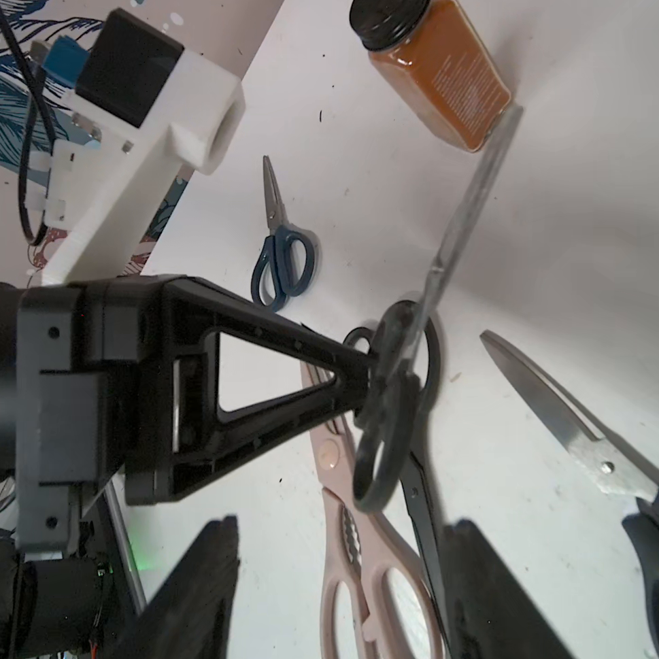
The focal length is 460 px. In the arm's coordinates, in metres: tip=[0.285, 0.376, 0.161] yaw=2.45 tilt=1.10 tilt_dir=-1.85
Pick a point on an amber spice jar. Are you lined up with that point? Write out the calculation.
Amber spice jar: pixel (443, 54)
Going straight down, the gripper lands at: (548, 545)
Error right in the image ≈ 0.013 m, ignoring height (the point only appears left of the landing spot because of the viewpoint)
Error up in the image ≈ 0.207 m
Image right, in the arm's axes = (cos(yaw), sin(yaw)) = (cos(2.45), sin(2.45)) = (-0.770, 0.638)
Image up, in the arm's axes = (-sin(yaw), cos(yaw)) = (-0.638, -0.770)
Move = error right · image right + error up · image up = 0.013 · (-0.770, 0.638) + 0.207 · (-0.638, -0.770) = (-0.142, -0.151) m
New position = tip + move = (0.285, 0.376) + (-0.142, -0.151) = (0.143, 0.225) m
Distance to move = √((-0.142)² + (-0.151)²) = 0.207 m
Lined up (within 0.02 m)? 0.207 ≥ 0.02, so no
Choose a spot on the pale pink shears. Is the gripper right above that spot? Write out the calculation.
Pale pink shears: pixel (358, 555)
Going straight down, the gripper lands at: (548, 545)
Error right in the image ≈ -0.102 m
Error up in the image ≈ -0.005 m
Image right, in the arm's axes = (cos(yaw), sin(yaw)) = (cos(2.45), sin(2.45)) = (-0.770, 0.638)
Image up, in the arm's axes = (-sin(yaw), cos(yaw)) = (-0.638, -0.770)
Move = error right · image right + error up · image up = -0.102 · (-0.770, 0.638) + (-0.005) · (-0.638, -0.770) = (0.082, -0.061) m
New position = tip + move = (0.285, 0.376) + (0.082, -0.061) = (0.367, 0.315) m
Distance to move = √(0.082² + (-0.061)²) = 0.102 m
Lined up (within 0.02 m)? 0.102 ≥ 0.02, so no
